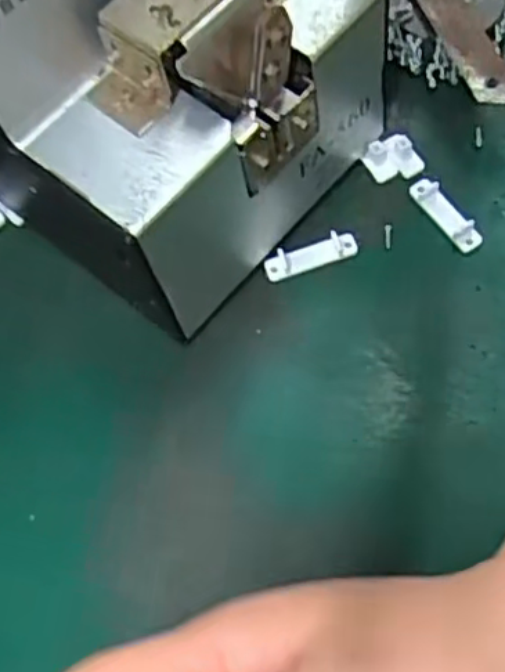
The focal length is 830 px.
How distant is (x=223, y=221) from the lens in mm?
319

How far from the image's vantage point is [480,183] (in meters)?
0.33

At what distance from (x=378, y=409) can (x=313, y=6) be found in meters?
0.14

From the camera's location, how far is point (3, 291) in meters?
0.34

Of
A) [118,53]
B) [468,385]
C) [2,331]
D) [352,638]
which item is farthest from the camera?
[2,331]

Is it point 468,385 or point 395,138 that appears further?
point 395,138

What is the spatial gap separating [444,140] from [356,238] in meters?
0.06

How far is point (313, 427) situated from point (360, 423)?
0.02 meters

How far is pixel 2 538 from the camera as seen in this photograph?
29.8 cm

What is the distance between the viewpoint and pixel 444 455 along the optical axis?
11.47 inches

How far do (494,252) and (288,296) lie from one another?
0.271ft

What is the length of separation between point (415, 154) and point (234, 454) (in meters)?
0.14

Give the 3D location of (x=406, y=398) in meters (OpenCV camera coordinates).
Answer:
(0.057, 0.023, 0.300)

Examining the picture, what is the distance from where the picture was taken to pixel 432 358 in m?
0.31

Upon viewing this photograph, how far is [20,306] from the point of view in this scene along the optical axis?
0.34 metres

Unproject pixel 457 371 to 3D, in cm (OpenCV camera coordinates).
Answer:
(7.7, 1.3, 30.4)

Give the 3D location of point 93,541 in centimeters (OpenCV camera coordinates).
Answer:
(-5.5, 7.2, 29.3)

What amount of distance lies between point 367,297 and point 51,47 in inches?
5.61

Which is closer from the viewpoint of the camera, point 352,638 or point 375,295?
point 352,638

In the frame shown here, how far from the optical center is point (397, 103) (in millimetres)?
360

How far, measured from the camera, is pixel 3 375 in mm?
322

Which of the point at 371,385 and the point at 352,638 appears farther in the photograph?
the point at 371,385

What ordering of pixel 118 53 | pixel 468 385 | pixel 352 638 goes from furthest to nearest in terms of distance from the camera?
pixel 468 385, pixel 118 53, pixel 352 638
